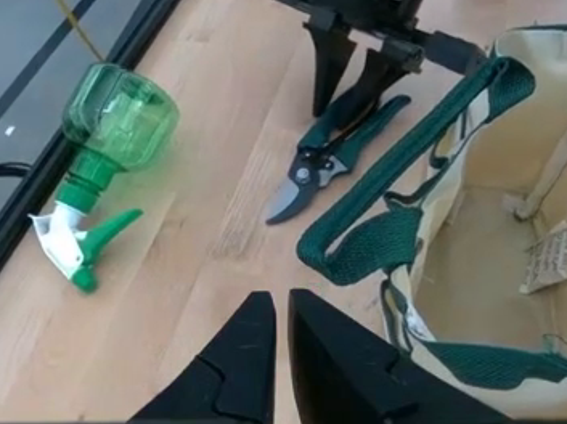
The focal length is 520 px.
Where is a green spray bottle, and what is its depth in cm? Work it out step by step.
Pixel: (119, 113)
Endpoints: (60, 269), (137, 74)
Span in pixels = √((137 - 60)² + (269 - 74)²) = 210 px
Physical span ≈ 16.4 cm
Distance from the camera = focal length · physical span / span in pixels = 520 · 16.4 / 210 = 40.6 cm
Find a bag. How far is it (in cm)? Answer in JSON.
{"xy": [530, 243], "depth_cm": 35.8}
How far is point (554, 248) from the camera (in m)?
0.326
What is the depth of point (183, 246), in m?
0.406
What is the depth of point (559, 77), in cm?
27.9
